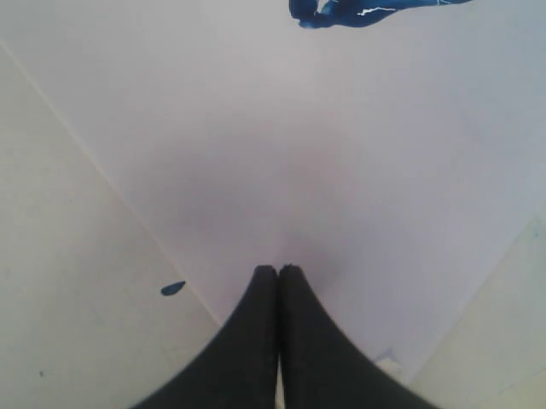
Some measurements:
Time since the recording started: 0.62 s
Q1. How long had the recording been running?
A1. The recording had been running for 0.62 s.

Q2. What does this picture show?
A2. A dark gripper points at a pale sheet on a light surface, with a shiny blue shape at the top edge.

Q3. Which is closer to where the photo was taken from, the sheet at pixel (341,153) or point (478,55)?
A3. sheet at pixel (341,153)

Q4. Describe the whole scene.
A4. A large pale sheet with straight edges lies at an angle on an off-white surface that has a few dark marks on it. A glossy dark blue shape is partly in view at the top, and the black gripper comes in from the bottom. A soft shadow falls across the middle of the sheet.

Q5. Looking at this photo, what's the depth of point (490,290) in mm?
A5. 158

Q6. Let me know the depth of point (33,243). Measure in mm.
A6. 116

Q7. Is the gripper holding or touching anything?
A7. The gripper doesn't appear to be holding anything, though its tips are too dark to make out clearly.

